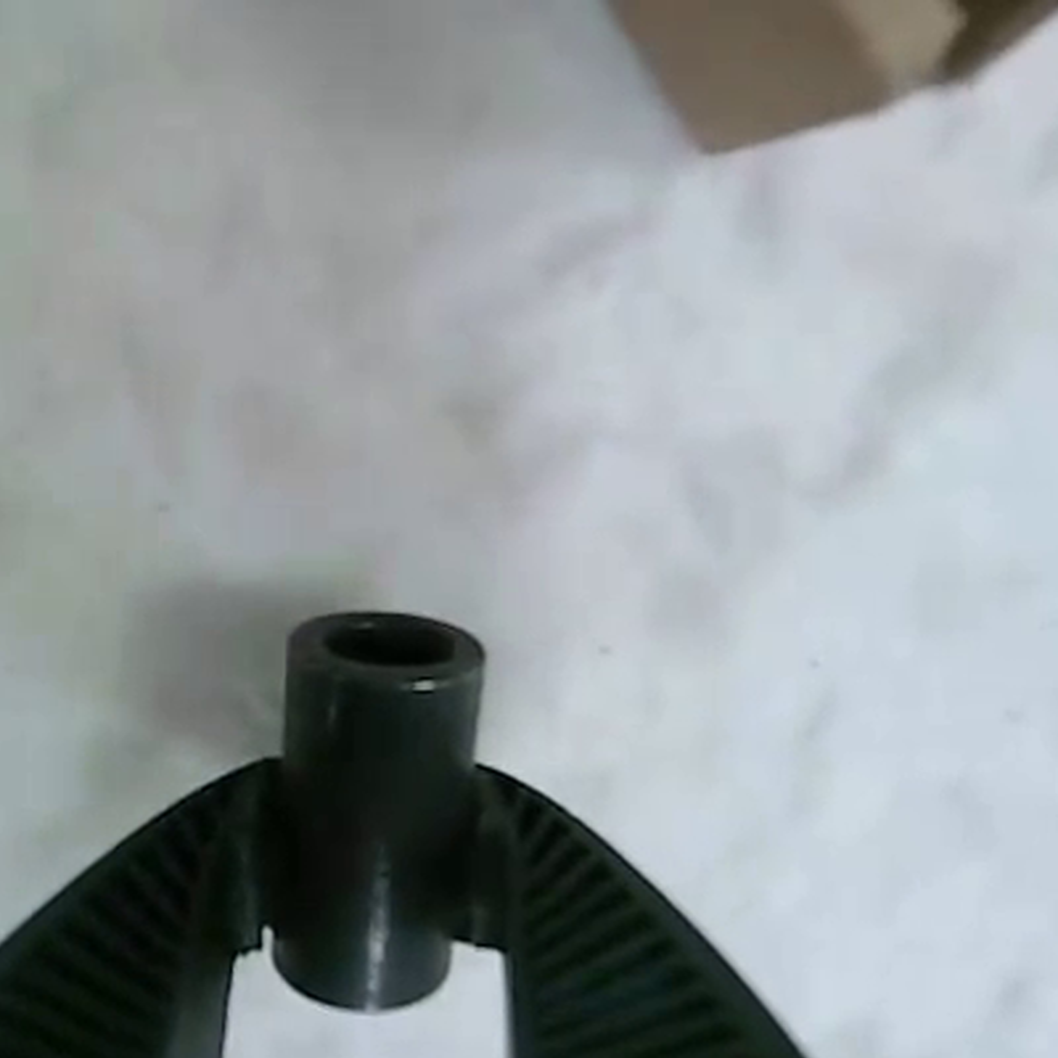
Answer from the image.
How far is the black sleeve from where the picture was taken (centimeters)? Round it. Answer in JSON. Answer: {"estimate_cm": 11}
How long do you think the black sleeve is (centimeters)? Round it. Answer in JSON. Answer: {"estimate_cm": 4}
